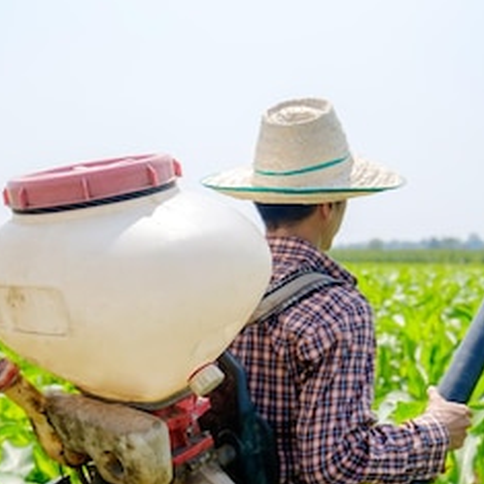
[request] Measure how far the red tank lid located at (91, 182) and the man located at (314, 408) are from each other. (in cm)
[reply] 56
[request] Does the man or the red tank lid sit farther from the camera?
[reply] man
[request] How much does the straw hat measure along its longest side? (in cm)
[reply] 36
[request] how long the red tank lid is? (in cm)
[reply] 23
